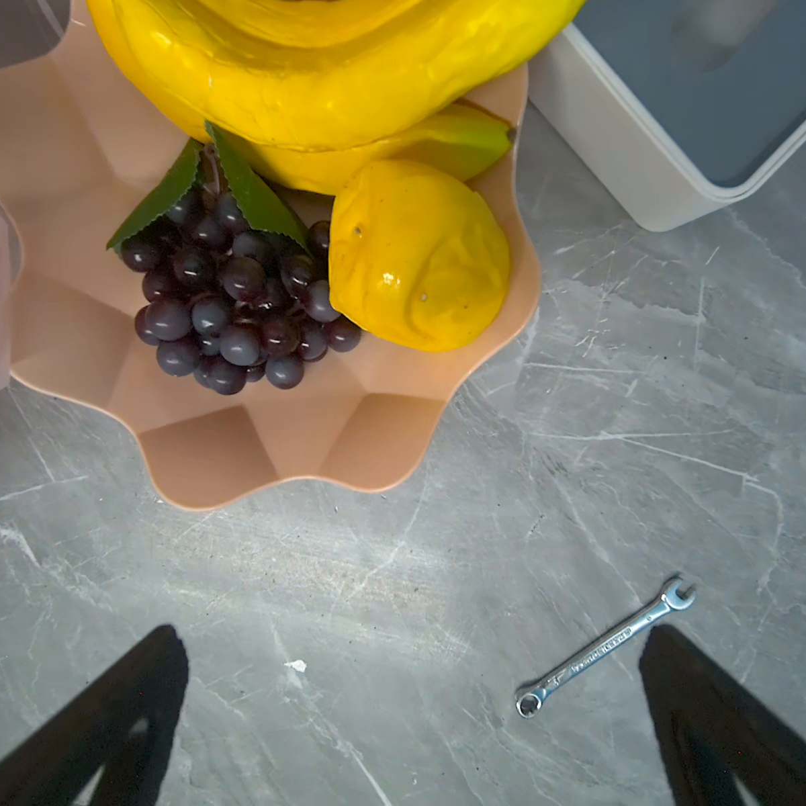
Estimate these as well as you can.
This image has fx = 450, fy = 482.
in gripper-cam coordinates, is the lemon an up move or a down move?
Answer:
up
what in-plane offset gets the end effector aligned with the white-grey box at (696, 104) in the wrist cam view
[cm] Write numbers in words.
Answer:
twelve centimetres to the right / eleven centimetres up
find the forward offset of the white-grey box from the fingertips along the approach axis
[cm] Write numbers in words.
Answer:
seventeen centimetres
